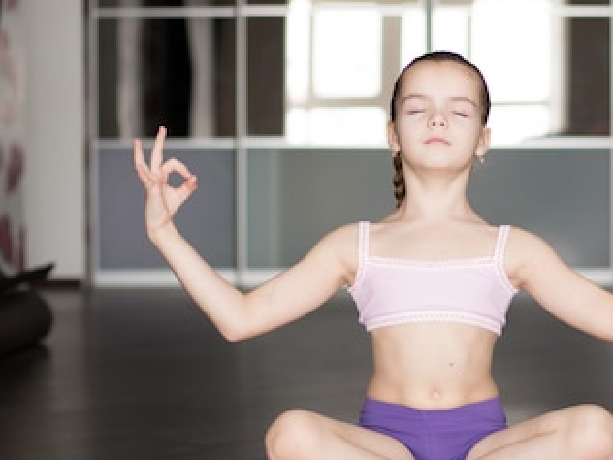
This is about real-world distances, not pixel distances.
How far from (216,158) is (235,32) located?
25.4 inches

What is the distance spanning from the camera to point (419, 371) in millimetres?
2181

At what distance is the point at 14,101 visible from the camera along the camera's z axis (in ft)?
21.8

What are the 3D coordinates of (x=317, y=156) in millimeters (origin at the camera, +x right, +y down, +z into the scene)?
(55, -375, 7204)

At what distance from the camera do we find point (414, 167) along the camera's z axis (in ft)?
7.33

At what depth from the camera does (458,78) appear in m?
2.20

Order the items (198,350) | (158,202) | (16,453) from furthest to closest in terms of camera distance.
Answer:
1. (198,350)
2. (16,453)
3. (158,202)

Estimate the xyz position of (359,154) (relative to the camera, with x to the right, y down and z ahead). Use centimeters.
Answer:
(27, -38, 718)

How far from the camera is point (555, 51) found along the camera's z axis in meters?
7.08

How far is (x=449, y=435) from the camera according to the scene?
7.14ft

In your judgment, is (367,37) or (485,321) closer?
(485,321)

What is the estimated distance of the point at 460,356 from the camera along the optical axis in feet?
7.14

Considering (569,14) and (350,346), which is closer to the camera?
(350,346)

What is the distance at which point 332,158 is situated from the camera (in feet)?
23.6

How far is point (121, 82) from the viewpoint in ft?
23.8

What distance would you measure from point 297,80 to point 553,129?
1.32 meters

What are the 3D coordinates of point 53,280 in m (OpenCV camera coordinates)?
(-1.27, 0.25, 7.20)

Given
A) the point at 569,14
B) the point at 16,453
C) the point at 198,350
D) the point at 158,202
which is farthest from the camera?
the point at 569,14

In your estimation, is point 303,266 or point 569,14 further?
point 569,14

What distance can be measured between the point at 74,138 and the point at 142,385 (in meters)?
3.48

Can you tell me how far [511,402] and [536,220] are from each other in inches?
148

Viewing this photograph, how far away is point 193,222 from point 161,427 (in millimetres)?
4107

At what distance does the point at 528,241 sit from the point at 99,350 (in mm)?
2711
